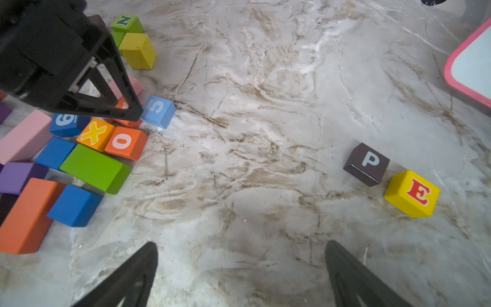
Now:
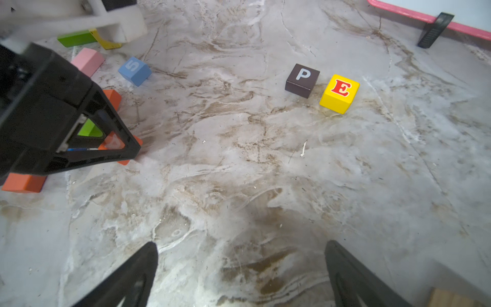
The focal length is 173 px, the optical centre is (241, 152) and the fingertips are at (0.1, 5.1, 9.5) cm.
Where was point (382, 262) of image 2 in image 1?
out of view
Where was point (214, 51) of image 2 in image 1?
[261, 99]
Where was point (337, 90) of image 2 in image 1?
[414, 193]
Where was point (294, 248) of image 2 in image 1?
out of view
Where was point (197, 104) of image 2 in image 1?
[238, 166]
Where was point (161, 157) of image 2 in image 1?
[191, 233]
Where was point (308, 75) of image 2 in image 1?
[376, 162]
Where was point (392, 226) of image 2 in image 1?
out of view
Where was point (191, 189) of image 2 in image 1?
[226, 287]
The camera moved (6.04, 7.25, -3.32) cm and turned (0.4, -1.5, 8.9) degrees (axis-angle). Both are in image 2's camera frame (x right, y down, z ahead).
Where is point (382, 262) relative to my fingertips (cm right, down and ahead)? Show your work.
Match in image 1: out of view, so can't triangulate
Estimated depth ≈ 14.0 cm
Right of the camera ≈ 11.5 cm
Down from the camera ≈ 8.4 cm
From the fingertips = (right, down, depth) - fingertips = (11.5, 8.4, 14.0) - (0.1, 5.1, 9.5) = (11.4, 3.3, 4.5) cm
Between the fingers? no
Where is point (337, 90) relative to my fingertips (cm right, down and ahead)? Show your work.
Match in image 1: (414, 193)
Lens distortion: small
Without the rotation = (414, 193) rotated by (-0.4, 1.5, -8.9) degrees = (428, 167)
Shift in x = 428 - 337 = 91 px
Pixels from centre = 428 - 241 = 187 px
Depth = (focal length · move right - pixels from centre · move ahead) / shift = (173 · 6.04 - 187 · (-3.32)) / 91 = (1044.92 - (-620.84)) / 91 = 1665.76 / 91 = 18.3 cm
Right of the camera ≈ 10.2 cm
Down from the camera ≈ -6.1 cm
From the fingertips = (right, down, depth) - fingertips = (10.2, -6.1, 18.3) - (0.1, 5.1, 9.5) = (10.1, -11.2, 8.8) cm
Between the fingers? no
